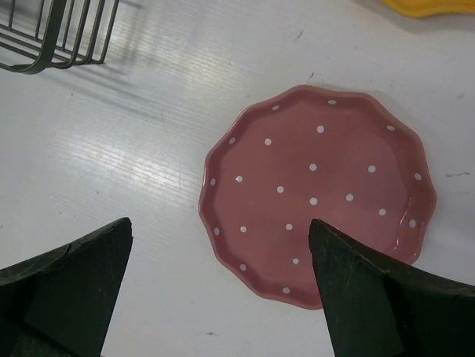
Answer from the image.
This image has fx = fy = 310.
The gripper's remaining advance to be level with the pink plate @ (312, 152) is one hundred seventeen millimetres.
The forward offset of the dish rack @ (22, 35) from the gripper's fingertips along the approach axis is two hundred twenty-three millimetres.
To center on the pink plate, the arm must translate right.
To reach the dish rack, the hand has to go left.
